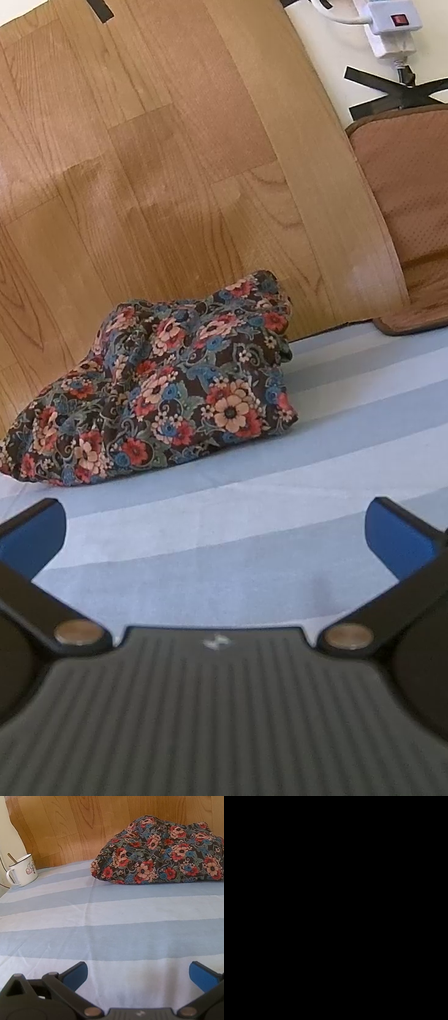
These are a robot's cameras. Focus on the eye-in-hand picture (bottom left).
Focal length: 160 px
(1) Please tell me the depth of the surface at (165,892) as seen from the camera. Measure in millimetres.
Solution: Estimated at 284 millimetres.
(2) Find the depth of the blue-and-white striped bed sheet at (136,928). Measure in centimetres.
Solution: It's about 22.9 centimetres away.
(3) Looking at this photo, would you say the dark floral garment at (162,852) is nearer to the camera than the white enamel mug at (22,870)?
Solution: Yes
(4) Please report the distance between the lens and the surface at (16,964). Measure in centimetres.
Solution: I'd estimate 22.0 centimetres.
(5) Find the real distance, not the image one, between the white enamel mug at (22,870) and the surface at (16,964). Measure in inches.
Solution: Looks like 14.9 inches.
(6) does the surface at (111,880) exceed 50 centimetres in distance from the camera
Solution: No
